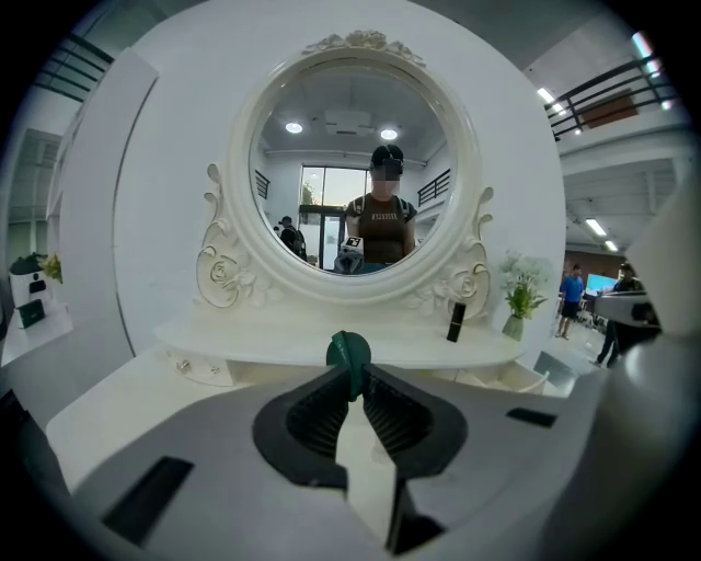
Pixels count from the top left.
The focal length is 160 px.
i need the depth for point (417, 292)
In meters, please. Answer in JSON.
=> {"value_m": 0.325}
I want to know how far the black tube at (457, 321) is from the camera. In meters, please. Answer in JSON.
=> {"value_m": 0.270}
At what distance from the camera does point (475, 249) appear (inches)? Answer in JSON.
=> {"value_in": 12.1}
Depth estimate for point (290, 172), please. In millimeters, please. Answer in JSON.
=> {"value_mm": 4039}
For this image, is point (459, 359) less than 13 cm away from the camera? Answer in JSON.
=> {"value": false}
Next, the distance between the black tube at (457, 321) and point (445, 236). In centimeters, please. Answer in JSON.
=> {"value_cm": 16.4}
